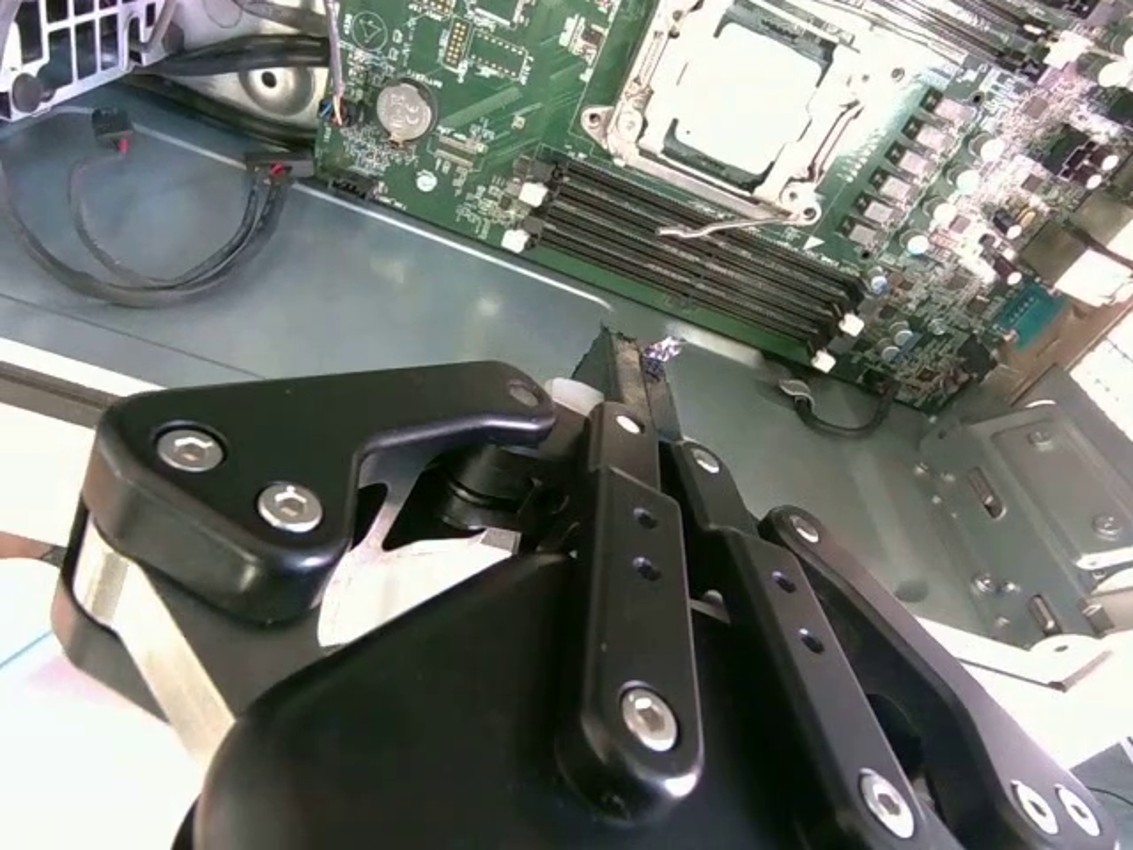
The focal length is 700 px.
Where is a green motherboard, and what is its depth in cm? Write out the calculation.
Pixel: (965, 133)
Edge pixels: (390, 205), (1079, 205)
Size in the image = 1079 - 390 = 689 px
Actual size ≈ 27.4 cm
Distance from the camera = focal length * actual size / size in the image = 700 * 27.4 / 689 = 27.8 cm
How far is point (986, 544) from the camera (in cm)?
25.5
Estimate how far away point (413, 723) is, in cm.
6.1
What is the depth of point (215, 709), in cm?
6.3
